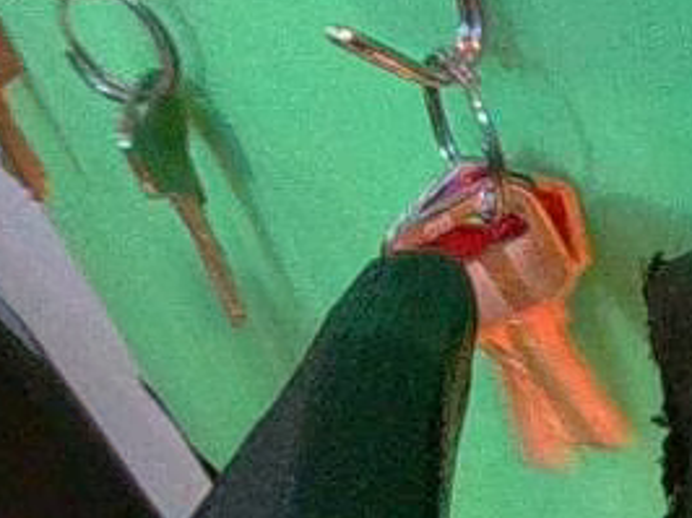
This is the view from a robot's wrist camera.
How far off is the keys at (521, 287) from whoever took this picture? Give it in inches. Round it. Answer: Estimated at 5 in.
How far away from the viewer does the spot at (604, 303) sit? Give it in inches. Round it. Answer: Estimated at 5 in.
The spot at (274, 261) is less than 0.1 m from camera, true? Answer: Nope.
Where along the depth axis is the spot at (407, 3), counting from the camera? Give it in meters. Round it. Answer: The depth is 0.11 m.
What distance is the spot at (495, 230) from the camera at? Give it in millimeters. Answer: I'd estimate 119 mm.
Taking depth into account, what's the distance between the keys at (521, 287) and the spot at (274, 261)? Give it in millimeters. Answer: That's roughly 92 mm.
